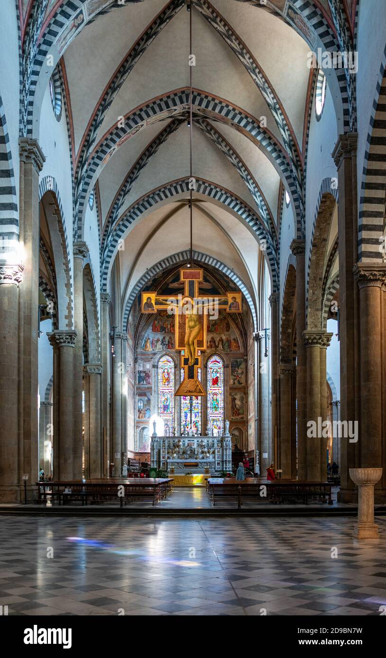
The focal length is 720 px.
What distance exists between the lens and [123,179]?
28891mm

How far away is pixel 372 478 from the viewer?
10.2 meters

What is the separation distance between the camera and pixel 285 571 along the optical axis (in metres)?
7.07

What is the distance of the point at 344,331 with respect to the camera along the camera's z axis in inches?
604

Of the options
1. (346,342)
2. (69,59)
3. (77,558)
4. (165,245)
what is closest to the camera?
(77,558)

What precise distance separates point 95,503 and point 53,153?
9.57 metres

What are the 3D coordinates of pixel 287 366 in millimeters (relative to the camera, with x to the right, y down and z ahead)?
(3666, 1446, 27984)

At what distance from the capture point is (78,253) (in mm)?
23094

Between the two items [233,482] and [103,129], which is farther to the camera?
[103,129]

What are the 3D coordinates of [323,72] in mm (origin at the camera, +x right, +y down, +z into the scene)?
(3253, -6418, 17969)

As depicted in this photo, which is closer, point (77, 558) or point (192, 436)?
point (77, 558)

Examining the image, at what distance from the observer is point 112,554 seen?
842 centimetres

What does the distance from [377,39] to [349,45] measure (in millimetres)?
2229

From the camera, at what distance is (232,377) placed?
5006 cm

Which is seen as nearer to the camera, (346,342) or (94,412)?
(346,342)

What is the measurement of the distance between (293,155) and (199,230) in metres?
15.9

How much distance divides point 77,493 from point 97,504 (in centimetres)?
173

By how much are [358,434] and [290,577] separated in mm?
8408

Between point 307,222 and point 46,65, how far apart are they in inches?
379

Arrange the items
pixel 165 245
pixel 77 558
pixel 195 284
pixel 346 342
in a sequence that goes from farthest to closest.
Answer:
pixel 165 245 → pixel 195 284 → pixel 346 342 → pixel 77 558

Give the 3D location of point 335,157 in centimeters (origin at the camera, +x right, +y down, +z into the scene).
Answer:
(317, -382, 1606)

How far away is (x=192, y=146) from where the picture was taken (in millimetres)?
29984

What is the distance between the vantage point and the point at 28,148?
15.8 meters
